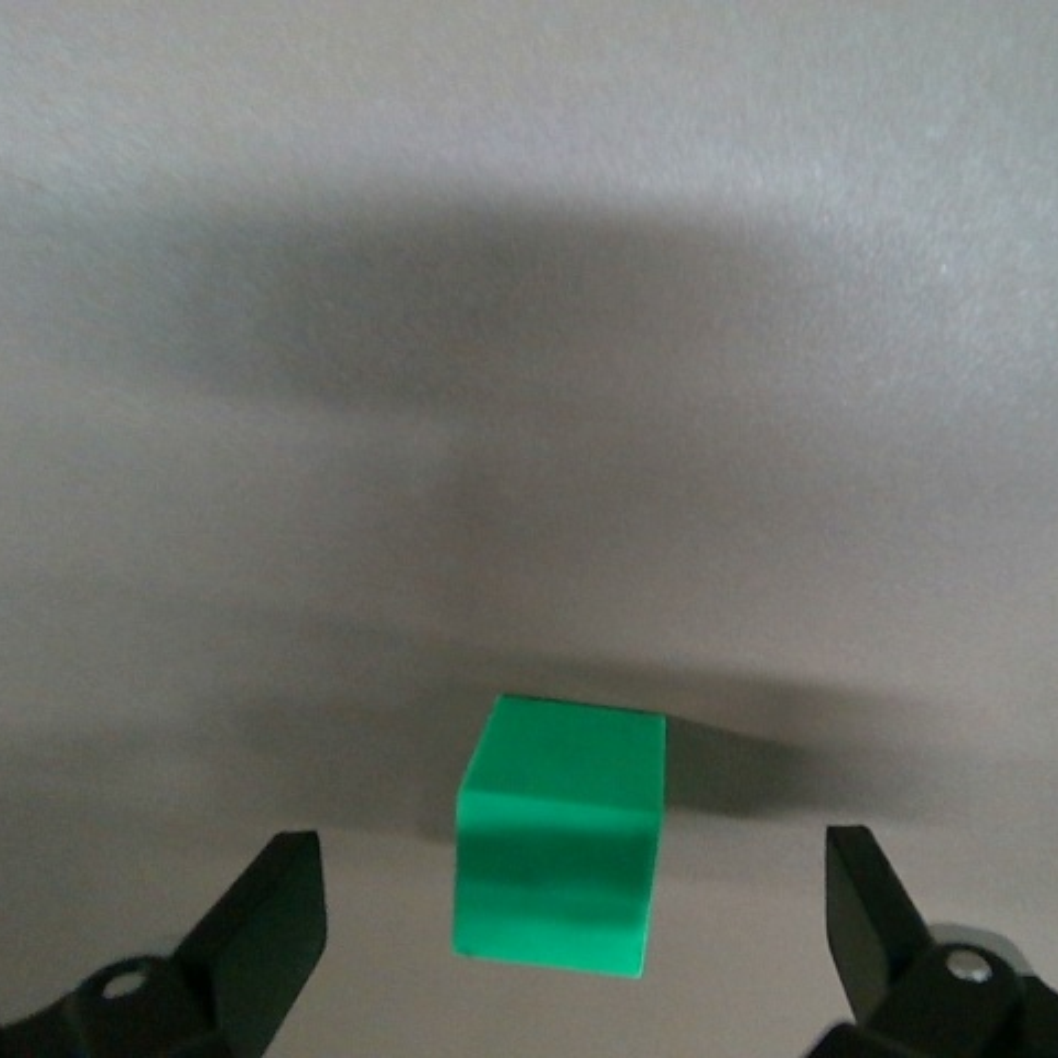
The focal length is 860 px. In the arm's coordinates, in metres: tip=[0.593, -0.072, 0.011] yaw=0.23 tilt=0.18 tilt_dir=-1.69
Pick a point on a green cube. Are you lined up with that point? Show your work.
Green cube: pixel (560, 814)
Going straight down, the gripper lands at: (575, 842)
Error right in the image ≈ 0.000 m
Error up in the image ≈ 0.016 m
Image right, in the arm's axes = (cos(yaw), sin(yaw)) = (cos(0.23), sin(0.23)) = (0.974, 0.228)
Image up, in the arm's axes = (-sin(yaw), cos(yaw)) = (-0.228, 0.974)
Move = error right * image right + error up * image up = 0.000 * (0.974, 0.228) + 0.016 * (-0.228, 0.974) = (-0.004, 0.016) m
Target = tip + move = (0.593, -0.072) + (-0.004, 0.016) = (0.589, -0.056) m
Distance to move = sqrt((-0.004)^2 + 0.016^2) = 0.016 m
Lined up (within 0.02 m)? 0.016 < 0.02, so yes
